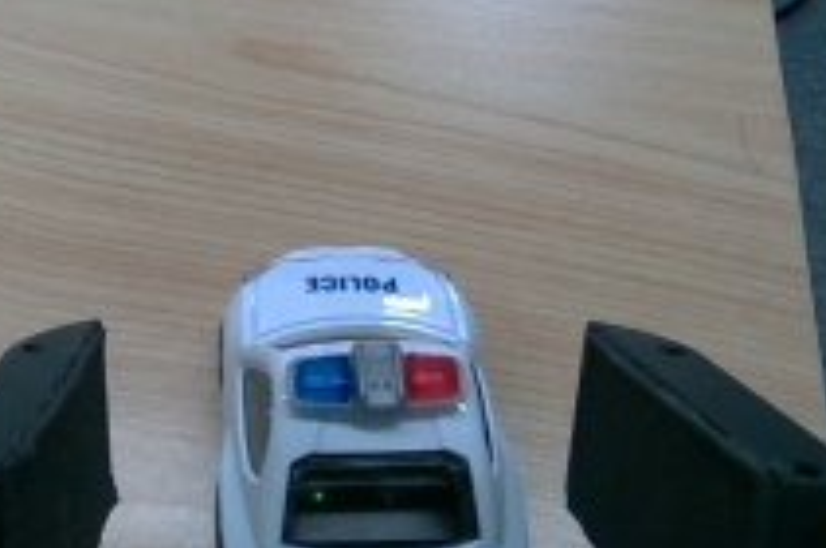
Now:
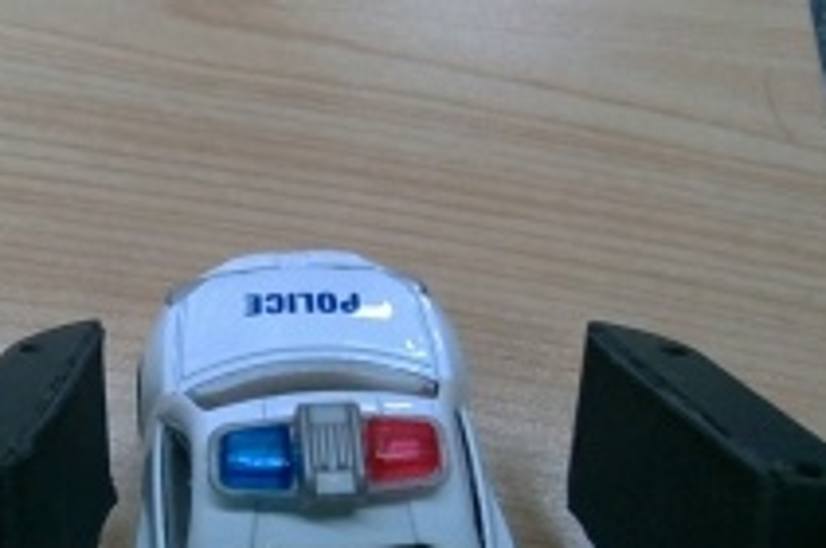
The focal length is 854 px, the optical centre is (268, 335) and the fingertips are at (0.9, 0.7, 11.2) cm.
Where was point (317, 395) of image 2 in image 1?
[366, 341]
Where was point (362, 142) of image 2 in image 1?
[396, 166]
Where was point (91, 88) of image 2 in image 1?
[172, 116]
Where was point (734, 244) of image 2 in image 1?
[707, 256]
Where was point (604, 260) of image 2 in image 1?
[598, 265]
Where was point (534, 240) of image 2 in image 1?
[538, 248]
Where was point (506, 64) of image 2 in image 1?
[520, 104]
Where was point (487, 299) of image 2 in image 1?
[498, 294]
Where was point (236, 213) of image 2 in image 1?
[292, 220]
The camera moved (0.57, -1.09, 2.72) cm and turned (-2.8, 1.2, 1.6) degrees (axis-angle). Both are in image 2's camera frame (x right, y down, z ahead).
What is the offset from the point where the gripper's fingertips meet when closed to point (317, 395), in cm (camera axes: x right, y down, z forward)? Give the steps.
Match in image 1: (366, 341)
Lens distortion: small
Corrected for the turn = (366, 341) rotated by (2.8, -1.2, -1.6) degrees = (348, 297)
Shift in y = 297 - 395 = -98 px
Pixels from centre = 297 - 335 = -38 px
Depth = (focal length * move down - pixels from centre * move ahead) / shift = (854 * (-1.09) - (-38) * 2.72) / (-98) = (-930.86 - (-103.36)) / (-98) = -827.5 / (-98) = 8.4 cm
Right of the camera = (x - centre x) * depth / focal length = (317 - 268) * 8.4 / 854 = 0.5 cm
Down from the camera = (y - centre y) * depth / focal length = (395 - 335) * 8.4 / 854 = 0.6 cm
Offset = (right, down, depth) - fingertips = (0.5, 0.6, 8.4) - (0.9, 0.7, 11.2) = (-0.4, -0.1, -2.8) cm
Between the fingers? maybe
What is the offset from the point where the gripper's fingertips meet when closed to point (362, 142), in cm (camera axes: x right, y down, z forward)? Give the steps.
Match in image 1: (396, 166)
Lens distortion: small
Corrected for the turn = (396, 166) rotated by (2.8, -1.2, -1.6) degrees = (374, 119)
Shift in y = 119 - 142 = -23 px
Pixels from centre = 119 - 335 = -216 px
Depth = (focal length * move down - pixels from centre * move ahead) / shift = (854 * (-1.09) - (-216) * 2.72) / (-23) = (-930.86 - (-587.52)) / (-23) = -343.34 / (-23) = 14.9 cm
Right of the camera = (x - centre x) * depth / focal length = (362 - 268) * 14.9 / 854 = 1.6 cm
Down from the camera = (y - centre y) * depth / focal length = (142 - 335) * 14.9 / 854 = -3.4 cm
Offset = (right, down, depth) - fingertips = (1.6, -3.4, 14.9) - (0.9, 0.7, 11.2) = (0.7, -4.1, 3.7) cm
Between the fingers? no
